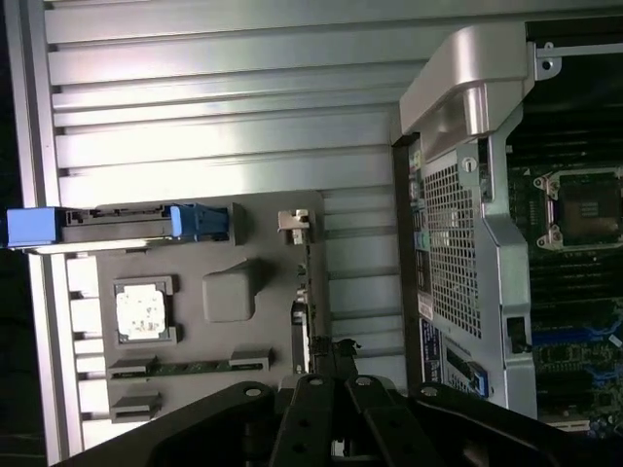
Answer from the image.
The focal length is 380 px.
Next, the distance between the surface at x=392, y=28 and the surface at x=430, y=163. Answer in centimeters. 15.8 cm
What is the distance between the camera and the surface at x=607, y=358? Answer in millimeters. 359 mm
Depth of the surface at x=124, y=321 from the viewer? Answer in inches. 13.7 in
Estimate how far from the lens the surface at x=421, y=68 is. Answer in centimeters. 36.8 cm
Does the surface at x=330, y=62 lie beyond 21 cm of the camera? yes
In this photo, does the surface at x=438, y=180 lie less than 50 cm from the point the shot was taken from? yes
